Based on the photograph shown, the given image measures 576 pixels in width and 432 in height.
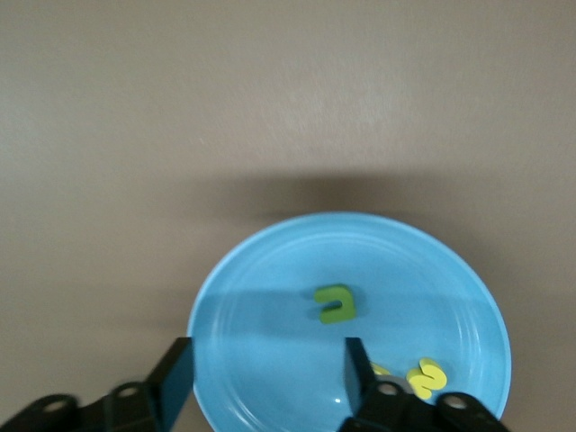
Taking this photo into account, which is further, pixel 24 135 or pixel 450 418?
pixel 24 135

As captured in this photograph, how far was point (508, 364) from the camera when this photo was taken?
19.7 cm

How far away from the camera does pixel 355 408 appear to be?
12.1cm

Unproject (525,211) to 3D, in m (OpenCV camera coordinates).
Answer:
(0.139, -0.005, 0.205)

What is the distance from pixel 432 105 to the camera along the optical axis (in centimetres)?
20.0

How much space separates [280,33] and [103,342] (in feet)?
0.807

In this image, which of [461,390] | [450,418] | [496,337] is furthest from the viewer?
[461,390]

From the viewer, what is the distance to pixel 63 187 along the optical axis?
0.777 feet

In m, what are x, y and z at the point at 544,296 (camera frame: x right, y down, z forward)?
(0.157, 0.047, 0.214)

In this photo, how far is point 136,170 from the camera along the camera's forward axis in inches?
8.99

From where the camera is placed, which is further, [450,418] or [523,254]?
[523,254]

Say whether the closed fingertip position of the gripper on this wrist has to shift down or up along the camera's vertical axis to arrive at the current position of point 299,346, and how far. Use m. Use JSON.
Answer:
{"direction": "down", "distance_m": 0.022}

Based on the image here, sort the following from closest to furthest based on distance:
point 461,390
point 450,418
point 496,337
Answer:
point 450,418 < point 496,337 < point 461,390

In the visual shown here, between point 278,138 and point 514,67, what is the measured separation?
13.8 cm

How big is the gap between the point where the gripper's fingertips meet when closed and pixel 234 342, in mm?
74

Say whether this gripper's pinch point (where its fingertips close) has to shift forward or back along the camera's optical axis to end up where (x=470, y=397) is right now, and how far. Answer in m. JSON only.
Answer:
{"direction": "back", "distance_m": 0.061}

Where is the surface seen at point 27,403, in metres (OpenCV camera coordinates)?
(-0.210, 0.146, 0.276)

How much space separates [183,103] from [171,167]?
41mm

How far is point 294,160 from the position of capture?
21.5 cm

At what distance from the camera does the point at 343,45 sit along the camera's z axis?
19.9cm

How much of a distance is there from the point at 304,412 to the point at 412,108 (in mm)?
210

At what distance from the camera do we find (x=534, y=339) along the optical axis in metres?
0.220

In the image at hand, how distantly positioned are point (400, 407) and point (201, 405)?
169 mm

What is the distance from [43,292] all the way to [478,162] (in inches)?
12.16

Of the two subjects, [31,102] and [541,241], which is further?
[31,102]

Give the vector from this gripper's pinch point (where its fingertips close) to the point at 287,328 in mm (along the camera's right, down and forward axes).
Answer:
(8, 9, 65)

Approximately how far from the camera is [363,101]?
0.204m
